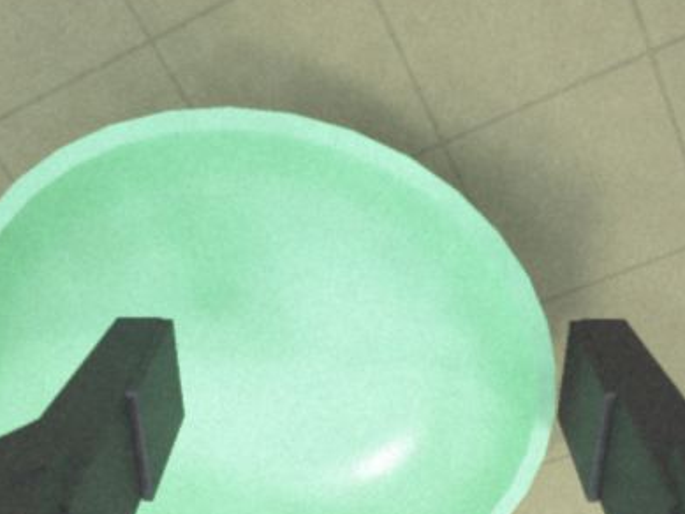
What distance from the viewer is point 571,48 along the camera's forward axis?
0.360 feet

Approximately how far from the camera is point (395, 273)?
0.126 metres

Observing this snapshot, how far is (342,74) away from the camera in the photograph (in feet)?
0.378

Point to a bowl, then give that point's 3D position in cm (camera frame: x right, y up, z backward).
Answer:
(289, 342), at (-1.0, -1.6, -13.6)

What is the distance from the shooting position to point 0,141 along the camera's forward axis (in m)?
0.126

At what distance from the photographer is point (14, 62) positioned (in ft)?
0.392

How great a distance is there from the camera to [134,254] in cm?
12.9
